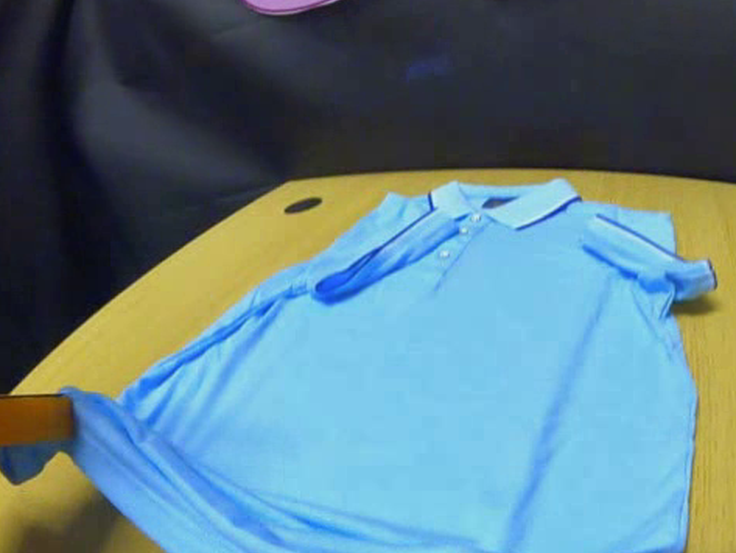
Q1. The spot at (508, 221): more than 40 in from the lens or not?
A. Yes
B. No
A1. B. No

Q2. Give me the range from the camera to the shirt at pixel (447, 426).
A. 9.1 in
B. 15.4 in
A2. A. 9.1 in

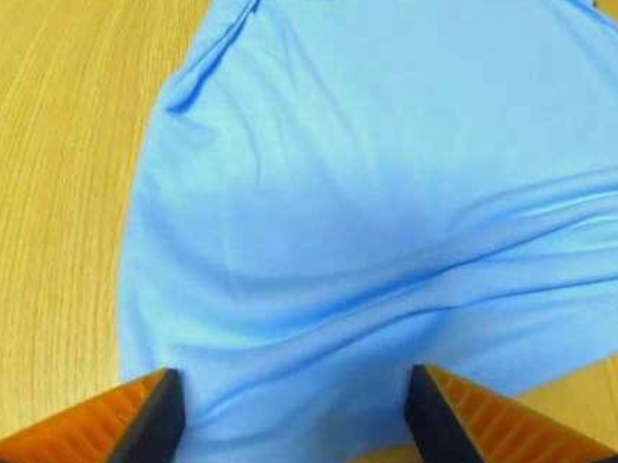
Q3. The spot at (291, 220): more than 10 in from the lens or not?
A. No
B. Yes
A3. A. No

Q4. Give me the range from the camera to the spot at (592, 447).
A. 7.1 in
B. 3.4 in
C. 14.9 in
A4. B. 3.4 in

